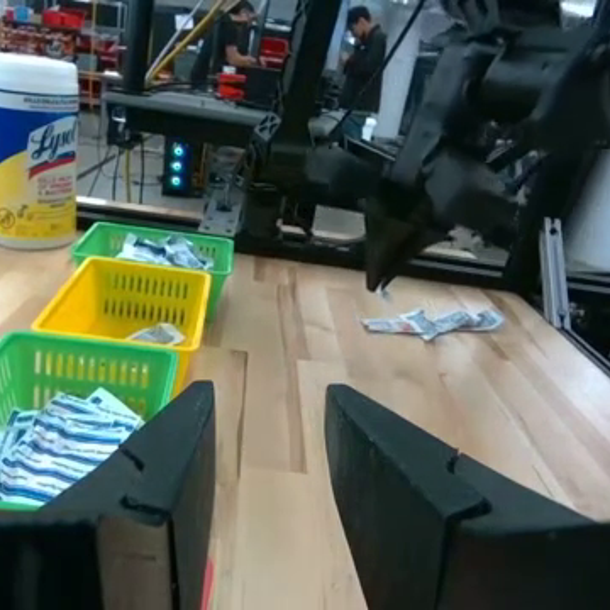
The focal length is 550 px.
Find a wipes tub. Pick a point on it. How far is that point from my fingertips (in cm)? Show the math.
Where the fingertips would meet: at (275, 406), depth ≈ 11.0 cm
Wipes tub: at (29, 149), depth ≈ 61.8 cm
Ahead = object depth - fingertip depth = 61.8 - 11.0 = 50.8 cm
Right of the fingertips ≈ -23.1 cm
Down from the fingertips ≈ -20.1 cm
Straight-line distance = √(ahead² + right² + down²) = √(50.8² + (-23.1)² + (-20.1)²) = 59.3 cm
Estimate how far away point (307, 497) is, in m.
0.35
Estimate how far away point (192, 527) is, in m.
0.08
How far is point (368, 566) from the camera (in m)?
0.08
